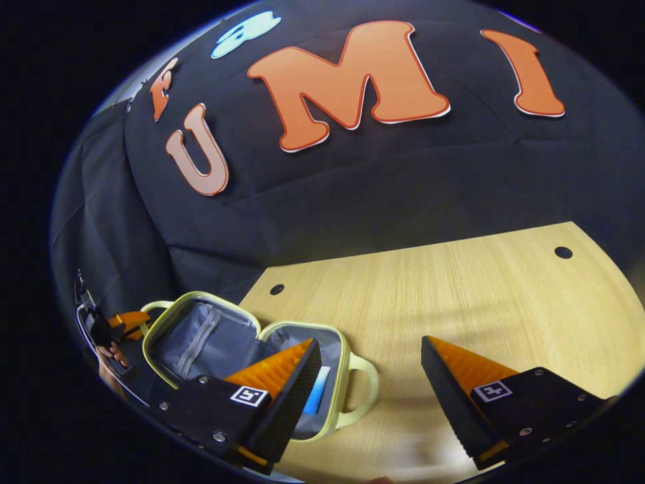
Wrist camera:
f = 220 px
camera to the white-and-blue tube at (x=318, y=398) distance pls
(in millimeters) ~257 mm.
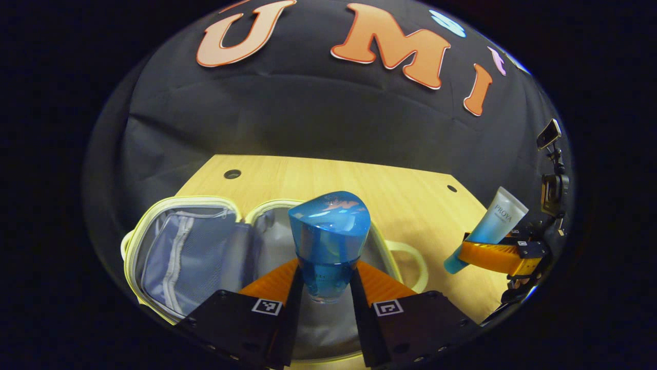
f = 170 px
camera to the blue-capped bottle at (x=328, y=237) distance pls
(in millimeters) ~84 mm.
